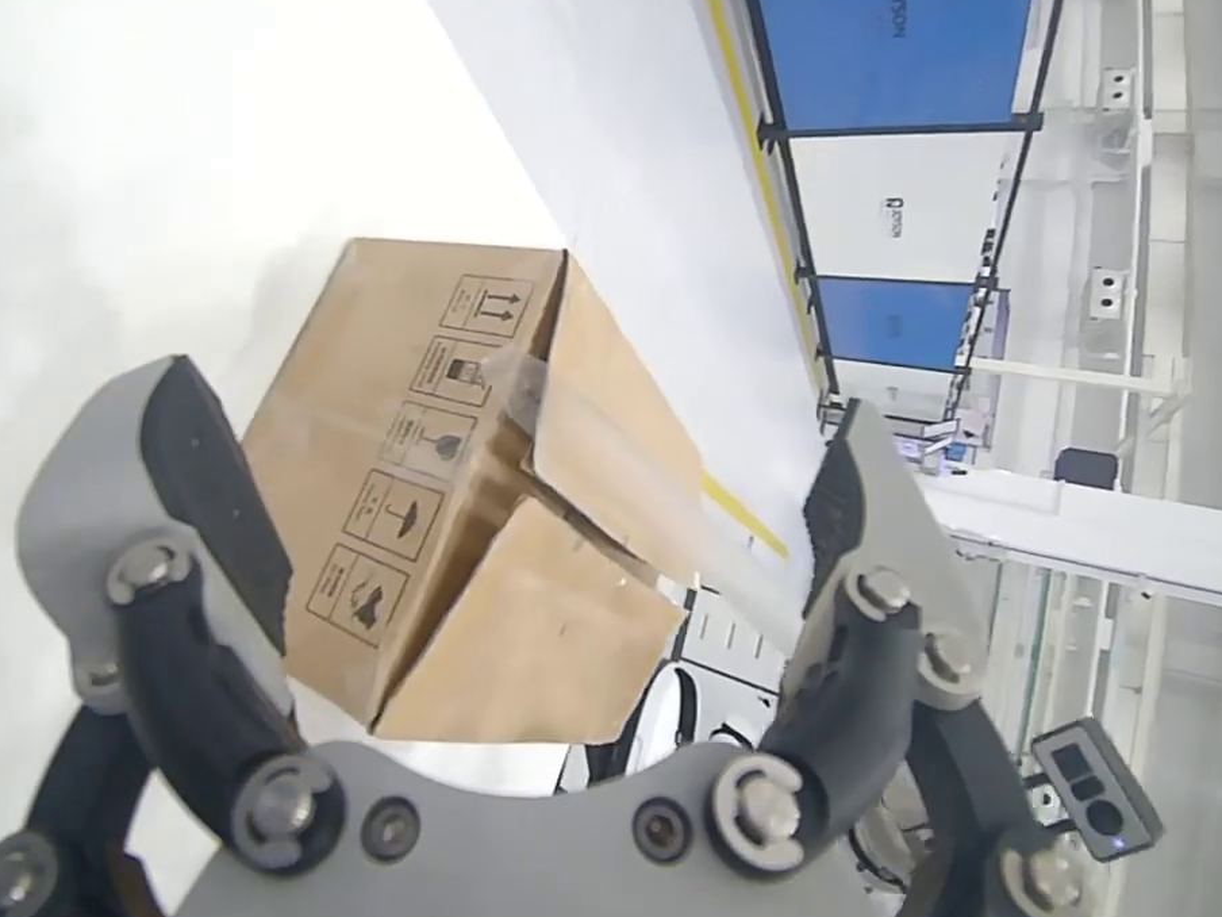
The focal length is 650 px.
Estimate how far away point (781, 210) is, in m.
3.616
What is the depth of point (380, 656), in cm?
26.8
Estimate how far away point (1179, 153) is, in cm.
491.2
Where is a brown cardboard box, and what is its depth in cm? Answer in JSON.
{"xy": [475, 471], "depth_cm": 29.4}
